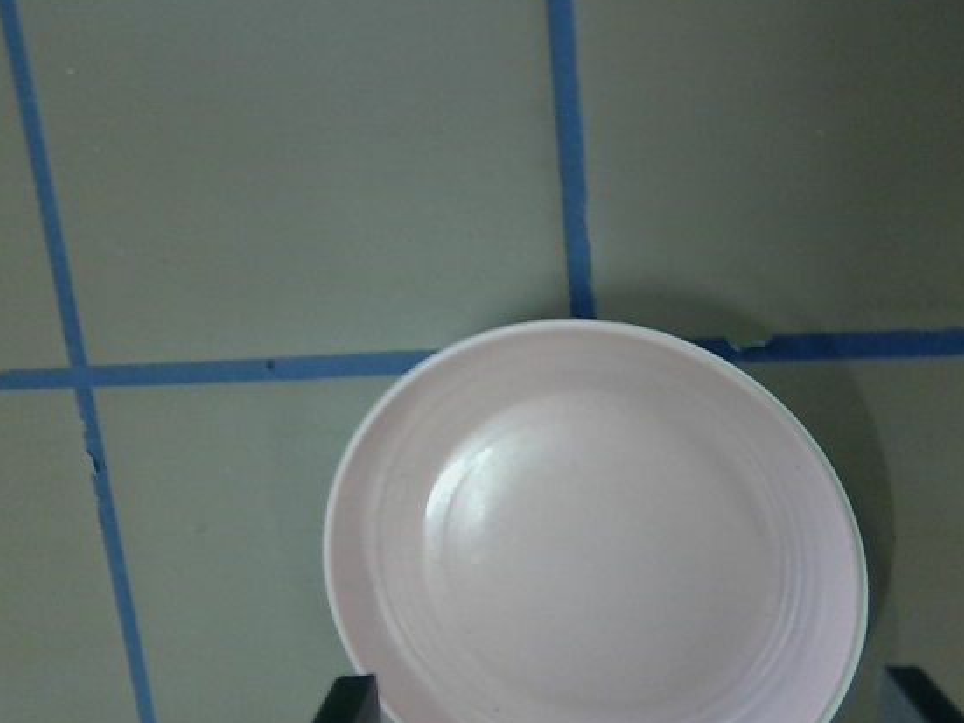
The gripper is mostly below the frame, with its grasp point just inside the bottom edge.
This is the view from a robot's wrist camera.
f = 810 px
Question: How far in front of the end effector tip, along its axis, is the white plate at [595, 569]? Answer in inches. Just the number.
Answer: 6.6

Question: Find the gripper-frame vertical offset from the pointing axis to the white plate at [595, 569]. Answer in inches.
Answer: down by 1.2

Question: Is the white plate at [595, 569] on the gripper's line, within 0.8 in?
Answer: no

